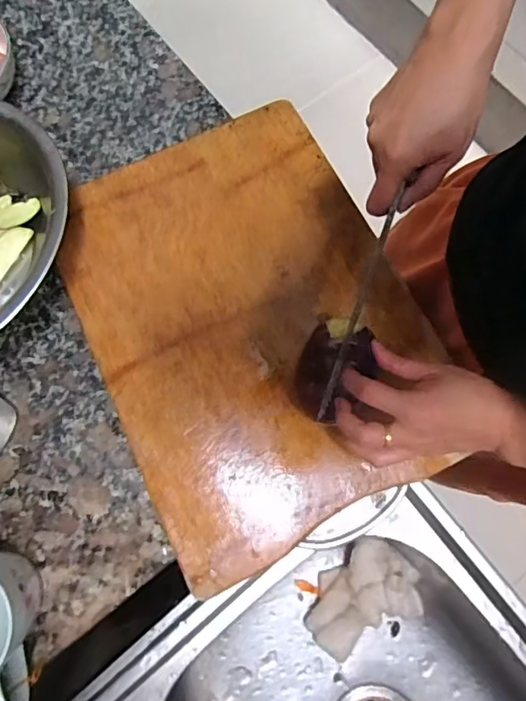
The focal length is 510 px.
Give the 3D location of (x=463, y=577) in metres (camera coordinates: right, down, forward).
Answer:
(0.170, 0.186, 0.500)

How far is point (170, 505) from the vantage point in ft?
1.49

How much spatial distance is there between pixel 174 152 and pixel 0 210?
18.6cm

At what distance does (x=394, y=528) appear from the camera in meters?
0.50

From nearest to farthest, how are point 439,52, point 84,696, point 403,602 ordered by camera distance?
point 439,52
point 84,696
point 403,602

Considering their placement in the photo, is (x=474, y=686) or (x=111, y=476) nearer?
(x=111, y=476)

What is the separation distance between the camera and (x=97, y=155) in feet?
1.70

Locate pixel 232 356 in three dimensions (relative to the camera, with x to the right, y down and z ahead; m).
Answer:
(-0.032, -0.002, 0.478)

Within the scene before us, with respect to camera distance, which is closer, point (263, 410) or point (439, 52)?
point (439, 52)

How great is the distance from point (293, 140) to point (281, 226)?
3.85 inches

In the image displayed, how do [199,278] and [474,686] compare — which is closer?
[199,278]

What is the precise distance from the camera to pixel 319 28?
1466 mm

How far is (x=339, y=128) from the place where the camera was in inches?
52.77

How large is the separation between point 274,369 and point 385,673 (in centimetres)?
39.2

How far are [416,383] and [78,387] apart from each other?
0.987 ft

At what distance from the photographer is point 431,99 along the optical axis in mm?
306

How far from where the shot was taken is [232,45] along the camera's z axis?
157.7 cm

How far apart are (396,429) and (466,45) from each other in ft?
0.85

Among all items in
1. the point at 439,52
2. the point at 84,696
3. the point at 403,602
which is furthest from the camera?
the point at 403,602

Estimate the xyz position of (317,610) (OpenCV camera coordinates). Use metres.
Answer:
(0.054, 0.274, 0.627)

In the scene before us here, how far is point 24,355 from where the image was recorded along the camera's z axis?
0.48 metres

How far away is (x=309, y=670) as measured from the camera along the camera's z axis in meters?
0.64

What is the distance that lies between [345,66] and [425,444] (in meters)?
1.45
